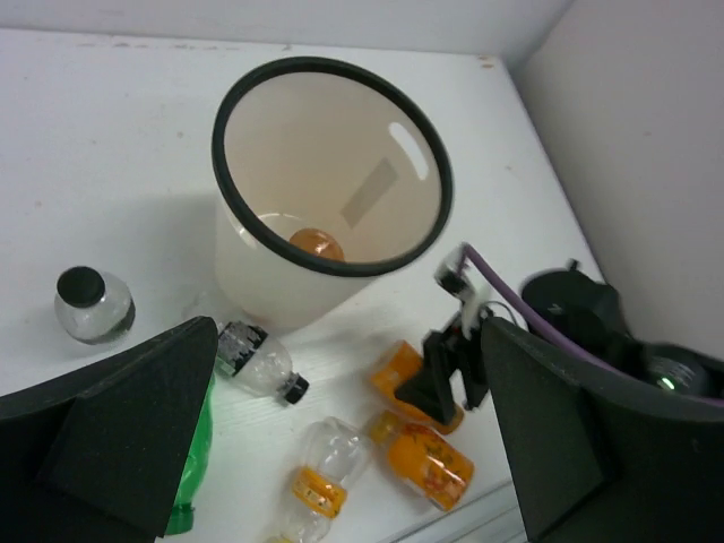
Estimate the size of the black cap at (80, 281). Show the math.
True size ≈ 3.2 cm
Endpoints: (80, 266), (80, 307)
Size in the image = 307 − 266 = 41 px
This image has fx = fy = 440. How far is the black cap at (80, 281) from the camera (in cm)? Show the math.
Distance from the camera = focal length × true size / size in the image = 440 × 3.2 / 41 = 34.3 cm
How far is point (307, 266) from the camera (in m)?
0.303
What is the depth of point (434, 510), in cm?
51.7
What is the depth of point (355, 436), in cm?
49.9
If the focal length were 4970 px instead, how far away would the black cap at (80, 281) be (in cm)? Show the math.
Distance from the camera = focal length × true size / size in the image = 4970 × 3.2 / 41 = 387.9 cm
